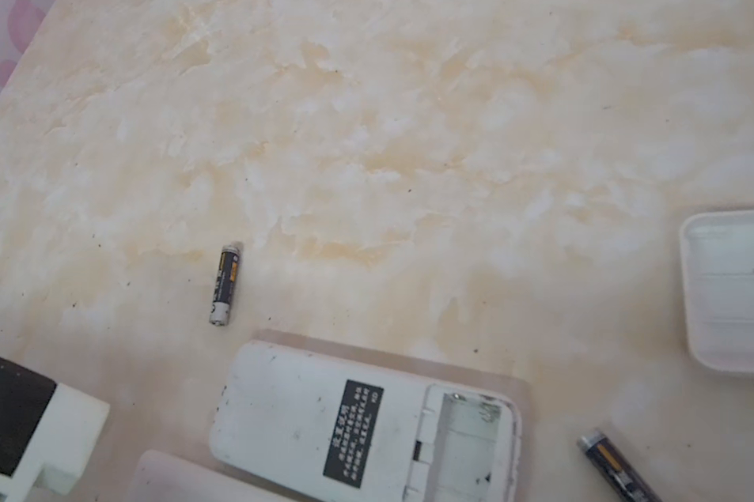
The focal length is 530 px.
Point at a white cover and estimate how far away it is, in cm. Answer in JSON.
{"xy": [747, 288], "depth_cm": 18.7}
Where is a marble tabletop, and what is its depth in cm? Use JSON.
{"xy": [377, 63], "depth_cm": 31.7}
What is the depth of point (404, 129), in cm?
28.8
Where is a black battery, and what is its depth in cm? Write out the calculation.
Pixel: (226, 283)
Edges: (217, 326), (233, 244)
Apparent span = sqrt((233 - 217)^2 + (326 - 244)^2) = 84 px
Real span ≈ 4.4 cm
Distance from the camera = focal length * real span / apparent span = 530 * 4.4 / 84 = 27.8 cm
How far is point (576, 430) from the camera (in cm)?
19.3
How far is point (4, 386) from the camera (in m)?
0.173
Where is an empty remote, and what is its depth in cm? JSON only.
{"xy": [296, 425], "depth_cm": 22.7}
